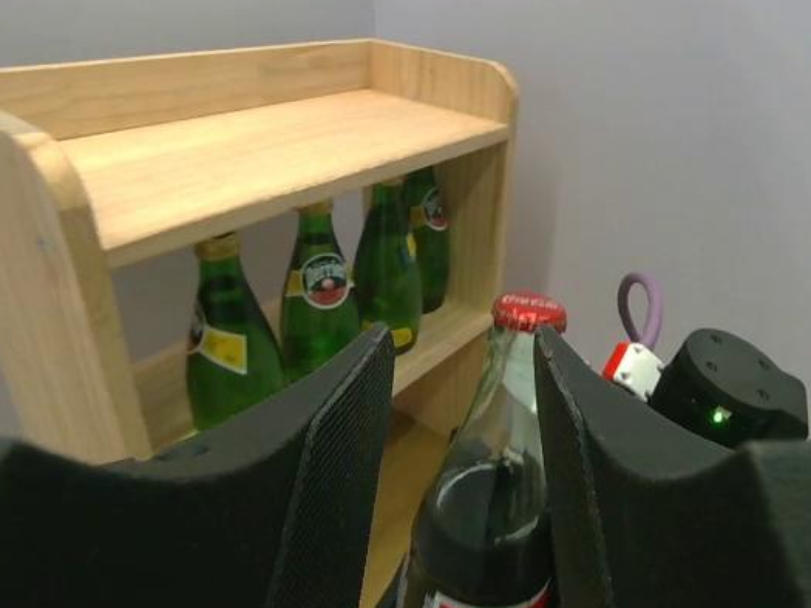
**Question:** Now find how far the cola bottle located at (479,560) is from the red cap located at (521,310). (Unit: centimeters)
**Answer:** Somewhere around 10.0 cm.

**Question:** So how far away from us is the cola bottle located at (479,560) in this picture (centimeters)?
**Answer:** I'd estimate 23.1 cm.

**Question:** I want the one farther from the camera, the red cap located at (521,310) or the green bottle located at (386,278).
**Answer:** The green bottle is further away.

